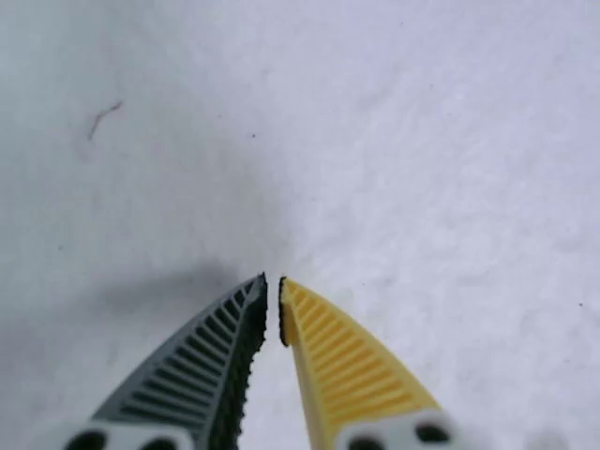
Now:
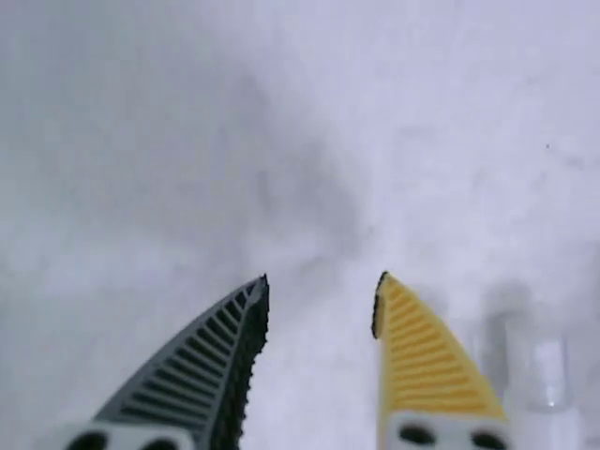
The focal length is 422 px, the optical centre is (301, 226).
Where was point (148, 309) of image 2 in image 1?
hidden
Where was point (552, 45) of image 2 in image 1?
[587, 212]
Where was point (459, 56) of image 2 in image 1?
[512, 212]
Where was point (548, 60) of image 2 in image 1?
[584, 224]
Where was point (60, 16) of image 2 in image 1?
[182, 134]
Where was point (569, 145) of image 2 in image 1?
out of view
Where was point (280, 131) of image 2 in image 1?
[356, 256]
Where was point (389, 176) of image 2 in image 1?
[450, 309]
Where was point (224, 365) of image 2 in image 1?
on the gripper
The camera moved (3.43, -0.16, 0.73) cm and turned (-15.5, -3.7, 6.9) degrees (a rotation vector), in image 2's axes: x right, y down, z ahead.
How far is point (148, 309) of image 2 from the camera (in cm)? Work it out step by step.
In image 1: hidden, so can't triangulate
Depth ≈ 13.7 cm
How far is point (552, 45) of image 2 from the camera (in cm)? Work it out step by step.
In image 1: (587, 212)
Lens distortion: small
Corrected for the turn = (587, 212) rotated by (15.5, 3.7, -6.9) degrees = (637, 49)
Parallax in x = 637 - 552 = 85 px
Pixels from centre = 637 - 301 = 336 px
Depth = (focal length * move right - pixels from centre * move ahead) / parallax = (422 * 3.43 - 336 * 0.73) / 85 = (1447.46 - 245.28) / 85 = 1202.18 / 85 = 14.1 cm
